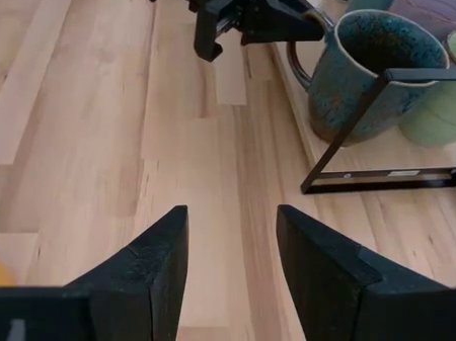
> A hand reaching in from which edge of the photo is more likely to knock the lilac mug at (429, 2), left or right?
Right.
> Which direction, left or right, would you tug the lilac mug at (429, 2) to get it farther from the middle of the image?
Right.
